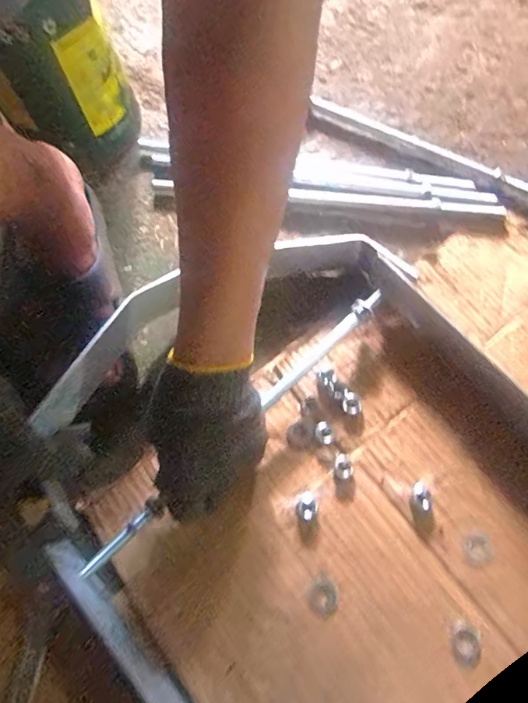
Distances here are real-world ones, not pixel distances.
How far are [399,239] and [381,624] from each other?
39.9 centimetres

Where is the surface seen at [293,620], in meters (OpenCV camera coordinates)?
(0.025, 0.233, 0.386)

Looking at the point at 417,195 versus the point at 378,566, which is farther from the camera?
the point at 417,195

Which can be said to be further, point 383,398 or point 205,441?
point 383,398

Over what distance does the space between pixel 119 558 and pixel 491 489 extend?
350 millimetres

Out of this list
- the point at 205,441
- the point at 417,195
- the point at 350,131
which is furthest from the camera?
the point at 350,131

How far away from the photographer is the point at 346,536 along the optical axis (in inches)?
16.09

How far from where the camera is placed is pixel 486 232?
1.741ft

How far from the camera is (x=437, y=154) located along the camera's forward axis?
0.574m

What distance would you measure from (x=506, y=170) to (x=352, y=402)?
1.226 ft

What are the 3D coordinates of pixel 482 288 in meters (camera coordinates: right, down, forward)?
(0.246, -0.071, 0.502)

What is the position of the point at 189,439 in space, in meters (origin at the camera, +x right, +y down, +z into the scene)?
(-0.066, 0.078, 0.394)

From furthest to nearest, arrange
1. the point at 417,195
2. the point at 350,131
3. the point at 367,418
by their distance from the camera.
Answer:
the point at 350,131 → the point at 417,195 → the point at 367,418

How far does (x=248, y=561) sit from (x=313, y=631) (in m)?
0.078

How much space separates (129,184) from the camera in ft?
1.903

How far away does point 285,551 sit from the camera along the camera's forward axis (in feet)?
1.327

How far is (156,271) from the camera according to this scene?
0.537m

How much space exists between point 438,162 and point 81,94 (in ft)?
1.439

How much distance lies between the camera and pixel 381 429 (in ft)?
1.452

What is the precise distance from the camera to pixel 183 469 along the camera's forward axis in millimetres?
389

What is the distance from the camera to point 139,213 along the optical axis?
1.848ft

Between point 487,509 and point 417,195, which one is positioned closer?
point 487,509

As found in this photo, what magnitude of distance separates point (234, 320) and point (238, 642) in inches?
10.91
